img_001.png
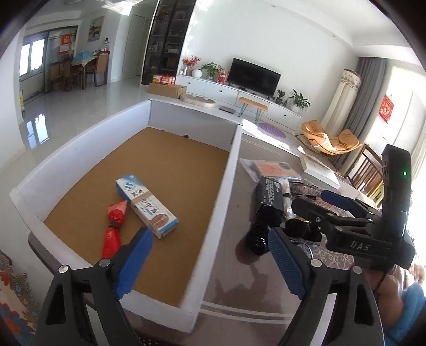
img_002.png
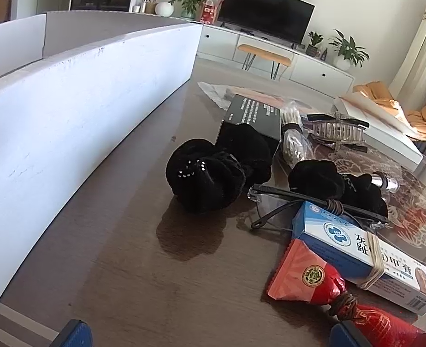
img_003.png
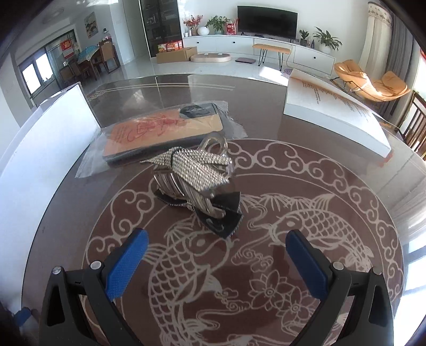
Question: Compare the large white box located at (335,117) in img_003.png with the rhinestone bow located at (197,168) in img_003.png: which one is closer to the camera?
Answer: rhinestone bow

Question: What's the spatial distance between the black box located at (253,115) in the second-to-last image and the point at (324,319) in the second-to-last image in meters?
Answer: 0.209

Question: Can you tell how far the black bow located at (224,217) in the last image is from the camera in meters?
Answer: 0.107

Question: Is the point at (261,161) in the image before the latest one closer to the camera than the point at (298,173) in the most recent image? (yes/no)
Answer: no

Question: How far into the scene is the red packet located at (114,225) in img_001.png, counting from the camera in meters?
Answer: 0.219

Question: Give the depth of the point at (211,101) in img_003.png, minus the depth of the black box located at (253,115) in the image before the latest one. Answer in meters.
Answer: -0.055

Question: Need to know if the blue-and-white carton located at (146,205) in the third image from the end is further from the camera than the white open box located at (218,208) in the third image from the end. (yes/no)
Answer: yes

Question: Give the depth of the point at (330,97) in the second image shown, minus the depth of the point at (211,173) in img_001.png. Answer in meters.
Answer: 2.370

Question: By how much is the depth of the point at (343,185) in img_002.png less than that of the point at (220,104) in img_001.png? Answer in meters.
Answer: 2.525

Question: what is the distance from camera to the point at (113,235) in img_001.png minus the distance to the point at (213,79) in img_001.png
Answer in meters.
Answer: -2.399

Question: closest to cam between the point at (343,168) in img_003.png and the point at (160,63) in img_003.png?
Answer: point at (343,168) in img_003.png

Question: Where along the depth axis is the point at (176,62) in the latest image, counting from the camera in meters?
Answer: 2.102

